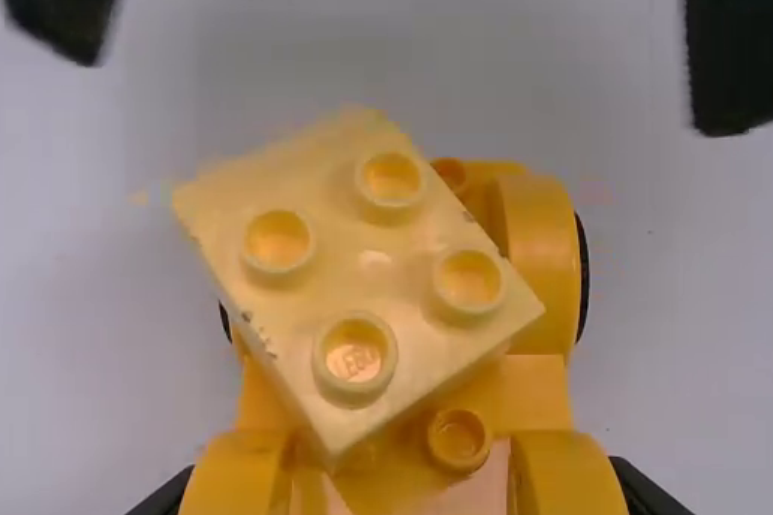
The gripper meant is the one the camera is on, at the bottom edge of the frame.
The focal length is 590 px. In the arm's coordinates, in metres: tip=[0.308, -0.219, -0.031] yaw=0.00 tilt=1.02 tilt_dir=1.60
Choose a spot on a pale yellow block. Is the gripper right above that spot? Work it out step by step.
Pale yellow block: pixel (357, 292)
Where the gripper would land: (403, 494)
Offset right in the image ≈ -0.004 m
Offset up in the image ≈ 0.016 m
Image right, in the arm's axes = (cos(yaw), sin(yaw)) = (cos(0.00), sin(0.00)) = (1.000, 0.000)
Image up, in the arm's axes = (-sin(yaw), cos(yaw)) = (0.000, 1.000)
Move = offset right * image right + offset up * image up = -0.004 * (1.000, 0.000) + 0.016 * (0.000, 1.000) = (-0.004, 0.016) m
New position = tip + move = (0.308, -0.219) + (-0.004, 0.016) = (0.304, -0.203) m
Distance to move = sqrt((-0.004)^2 + 0.016^2) = 0.016 m
Lined up (within 0.02 m)? 0.016 < 0.02, so yes
